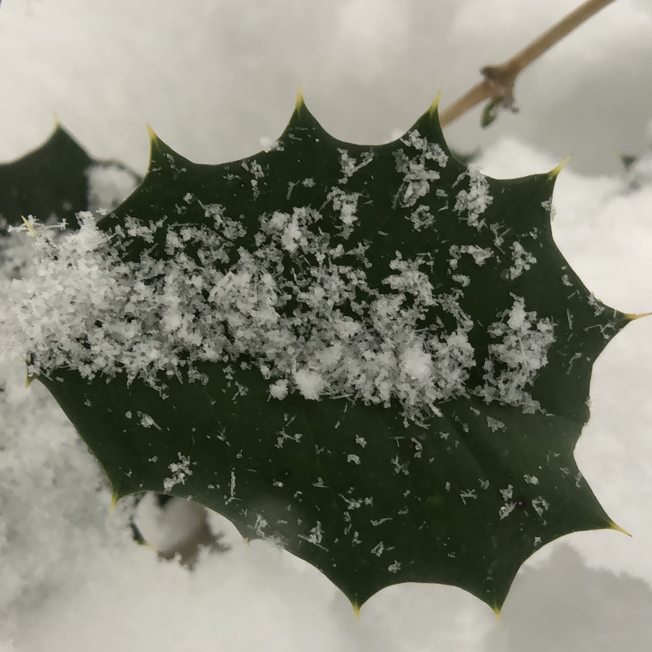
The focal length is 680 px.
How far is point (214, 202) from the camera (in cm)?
7.1
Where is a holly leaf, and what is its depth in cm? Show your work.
Pixel: (345, 358)
Edges: (53, 257), (582, 426)
Apparent size = sqrt((582 - 53)^2 + (426 - 257)^2) = 555 px
Real size: about 6.0 cm
Distance from the camera = focal length * real size / apparent size = 680 * 6.0 / 555 = 7.4 cm
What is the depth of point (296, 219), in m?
0.071
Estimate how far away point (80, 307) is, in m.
0.073
